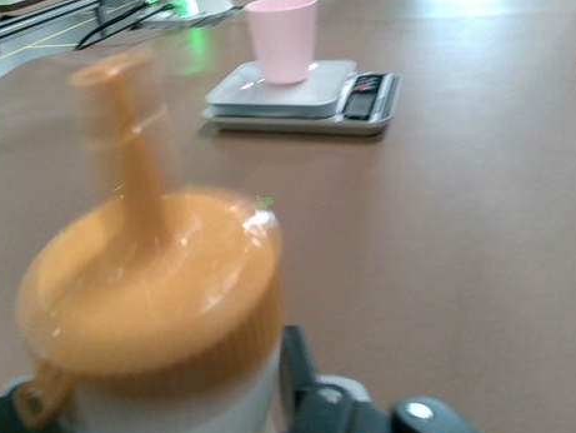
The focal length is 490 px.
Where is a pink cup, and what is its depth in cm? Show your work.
Location: (281, 20)
Endpoints: (251, 39), (314, 39)
Apparent size = 314 - 251 = 63 px
True size: about 6.7 cm
Distance = focal length * true size / apparent size = 490 * 6.7 / 63 = 52.1 cm
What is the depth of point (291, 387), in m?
0.120
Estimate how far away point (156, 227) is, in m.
0.093
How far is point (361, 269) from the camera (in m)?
0.317
